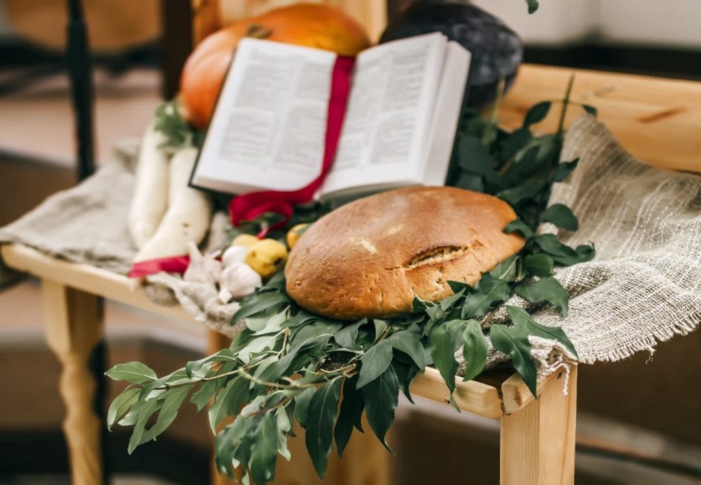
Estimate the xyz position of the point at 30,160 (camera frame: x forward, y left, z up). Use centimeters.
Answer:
(185, 74, 19)

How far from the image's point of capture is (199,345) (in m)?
1.69

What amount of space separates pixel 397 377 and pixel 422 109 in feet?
1.12

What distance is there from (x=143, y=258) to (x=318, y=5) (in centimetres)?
42

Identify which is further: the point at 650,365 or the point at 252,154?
the point at 650,365

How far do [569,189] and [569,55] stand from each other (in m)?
0.57

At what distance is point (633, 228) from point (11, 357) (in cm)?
147

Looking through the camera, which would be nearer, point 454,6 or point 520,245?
point 520,245

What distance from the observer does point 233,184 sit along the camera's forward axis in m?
0.88

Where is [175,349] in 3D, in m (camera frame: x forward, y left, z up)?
(1.73, 0.38, -0.23)

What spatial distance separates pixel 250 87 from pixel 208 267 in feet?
0.78

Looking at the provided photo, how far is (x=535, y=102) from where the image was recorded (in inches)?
41.9

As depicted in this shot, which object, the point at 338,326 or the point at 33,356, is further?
the point at 33,356

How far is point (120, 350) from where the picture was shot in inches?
69.6

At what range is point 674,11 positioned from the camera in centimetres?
112

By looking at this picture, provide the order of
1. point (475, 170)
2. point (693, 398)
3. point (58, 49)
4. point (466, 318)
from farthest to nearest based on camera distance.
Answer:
point (58, 49) > point (693, 398) > point (475, 170) > point (466, 318)

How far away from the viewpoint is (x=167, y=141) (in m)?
1.02

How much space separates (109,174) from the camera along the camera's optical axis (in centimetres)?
110

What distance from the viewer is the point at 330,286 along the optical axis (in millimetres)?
659

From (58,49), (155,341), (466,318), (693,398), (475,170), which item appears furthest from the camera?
(58,49)

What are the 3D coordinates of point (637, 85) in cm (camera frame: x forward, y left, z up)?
(104, -37, 20)

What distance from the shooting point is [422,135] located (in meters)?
0.81

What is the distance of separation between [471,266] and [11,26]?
1.82 metres
